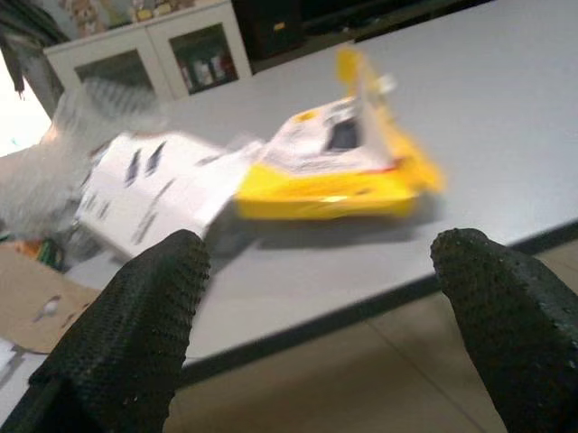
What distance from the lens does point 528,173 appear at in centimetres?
25.5

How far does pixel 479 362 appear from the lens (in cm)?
8.1

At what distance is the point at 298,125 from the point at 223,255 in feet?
0.520

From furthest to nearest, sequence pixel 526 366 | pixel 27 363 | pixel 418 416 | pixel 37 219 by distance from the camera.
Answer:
pixel 418 416, pixel 37 219, pixel 27 363, pixel 526 366

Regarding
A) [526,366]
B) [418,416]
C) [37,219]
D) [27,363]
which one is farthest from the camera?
[418,416]

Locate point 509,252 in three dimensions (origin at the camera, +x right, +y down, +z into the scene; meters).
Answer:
(0.047, 0.008, 0.079)

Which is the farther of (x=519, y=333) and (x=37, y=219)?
(x=37, y=219)

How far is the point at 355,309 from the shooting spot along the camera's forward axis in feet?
0.664

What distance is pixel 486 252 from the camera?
81 millimetres

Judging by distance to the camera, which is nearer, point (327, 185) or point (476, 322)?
point (476, 322)

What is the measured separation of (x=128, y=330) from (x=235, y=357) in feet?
0.484

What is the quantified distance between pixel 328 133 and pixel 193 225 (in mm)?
155

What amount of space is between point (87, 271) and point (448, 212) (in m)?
0.271

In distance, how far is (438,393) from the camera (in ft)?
2.674

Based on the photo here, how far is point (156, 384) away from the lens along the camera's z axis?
0.228 feet

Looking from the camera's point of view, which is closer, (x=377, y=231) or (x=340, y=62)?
(x=377, y=231)

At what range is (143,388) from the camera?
0.214 feet

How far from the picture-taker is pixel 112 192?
264 mm

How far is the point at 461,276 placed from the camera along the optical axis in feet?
0.294

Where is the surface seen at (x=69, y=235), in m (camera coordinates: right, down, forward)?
(-0.181, 0.016, 0.297)

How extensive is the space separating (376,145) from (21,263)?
10.28 inches

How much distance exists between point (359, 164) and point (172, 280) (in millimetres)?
199

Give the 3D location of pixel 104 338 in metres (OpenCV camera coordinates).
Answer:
(-0.031, 0.020, 0.060)
